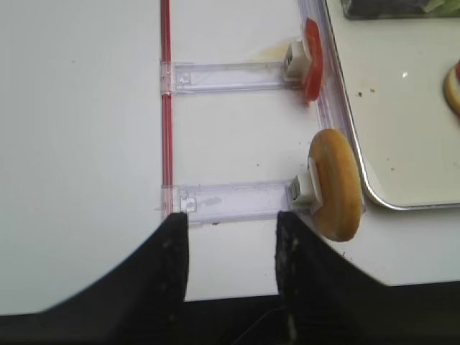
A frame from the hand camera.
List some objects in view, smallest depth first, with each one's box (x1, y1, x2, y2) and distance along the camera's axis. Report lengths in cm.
clear plastic rail: [163, 180, 293, 224], 33.5 cm
red tomato slice: [303, 19, 323, 104], 33.9 cm
clear plastic rail: [161, 62, 301, 94], 38.5 cm

